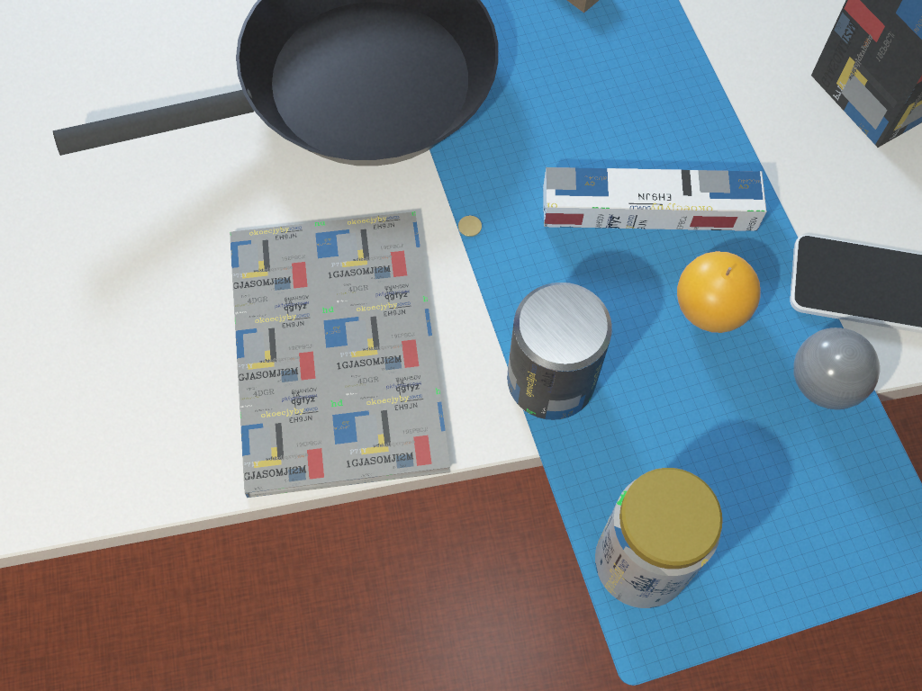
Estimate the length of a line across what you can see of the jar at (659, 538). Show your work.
Physical size ≈ 7.1 cm
Edges: (610, 514), (706, 562)
Size in the image = √((706 − 610)² + (562 − 514)²) = 107 px
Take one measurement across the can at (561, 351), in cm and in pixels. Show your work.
Physical size ≈ 7.0 cm
Edges: (511, 343), (604, 358)
Size in the image = √((604 − 511)² + (358 − 343)²) = 94 px
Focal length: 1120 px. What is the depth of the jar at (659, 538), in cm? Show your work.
Distance = focal length × physical size / size in the image = 1120 × 7.1 / 107 = 74.3 cm
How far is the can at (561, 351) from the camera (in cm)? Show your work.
Distance = focal length × physical size / size in the image = 1120 × 7.0 / 94 = 83.4 cm
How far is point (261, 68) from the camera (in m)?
1.049
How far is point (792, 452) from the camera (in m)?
0.917
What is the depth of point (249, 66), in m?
1.033
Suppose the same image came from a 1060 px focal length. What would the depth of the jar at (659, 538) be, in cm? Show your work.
Distance = focal length × physical size / size in the image = 1060 × 7.1 / 107 = 70.3 cm
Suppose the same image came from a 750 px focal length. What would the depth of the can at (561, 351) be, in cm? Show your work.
Distance = focal length × physical size / size in the image = 750 × 7.0 / 94 = 55.9 cm
